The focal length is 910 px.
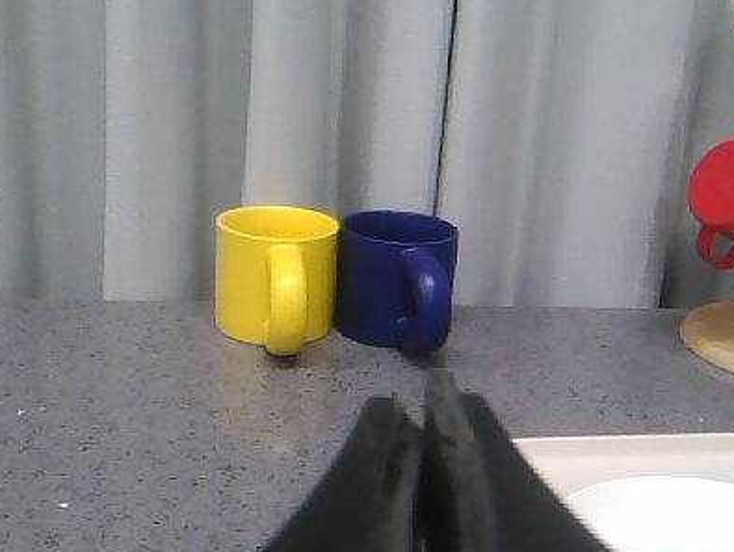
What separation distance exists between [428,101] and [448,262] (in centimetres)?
13.0

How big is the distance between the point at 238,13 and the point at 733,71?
398mm

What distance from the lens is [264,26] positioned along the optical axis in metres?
0.66

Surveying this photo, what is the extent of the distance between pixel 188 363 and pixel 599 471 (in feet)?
0.90

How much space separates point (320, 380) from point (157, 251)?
0.19 m

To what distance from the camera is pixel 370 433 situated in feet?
0.34

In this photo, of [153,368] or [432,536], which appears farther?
[153,368]

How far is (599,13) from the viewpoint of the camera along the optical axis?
68.5 centimetres

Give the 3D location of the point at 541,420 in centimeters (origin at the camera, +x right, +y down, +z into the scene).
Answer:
(10.9, 9.1, 56.8)

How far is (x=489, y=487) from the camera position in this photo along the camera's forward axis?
89 millimetres

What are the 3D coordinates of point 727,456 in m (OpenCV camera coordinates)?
(0.214, 0.107, 0.534)

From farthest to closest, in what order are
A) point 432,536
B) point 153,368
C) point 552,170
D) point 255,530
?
point 552,170
point 153,368
point 255,530
point 432,536

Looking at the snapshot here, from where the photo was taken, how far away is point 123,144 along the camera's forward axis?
0.68 meters

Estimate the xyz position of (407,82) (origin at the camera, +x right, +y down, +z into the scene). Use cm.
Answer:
(3.1, -14.6, 68.2)

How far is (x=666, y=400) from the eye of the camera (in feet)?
1.99

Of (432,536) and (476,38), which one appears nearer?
(432,536)

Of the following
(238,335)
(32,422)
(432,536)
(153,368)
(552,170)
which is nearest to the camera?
(432,536)

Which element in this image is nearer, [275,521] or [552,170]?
[275,521]

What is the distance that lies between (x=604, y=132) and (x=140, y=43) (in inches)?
14.15

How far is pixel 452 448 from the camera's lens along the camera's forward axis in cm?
10.0

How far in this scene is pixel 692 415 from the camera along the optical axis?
23.14 inches

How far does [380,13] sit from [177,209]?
0.704 feet

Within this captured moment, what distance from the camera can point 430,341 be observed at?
2.035ft
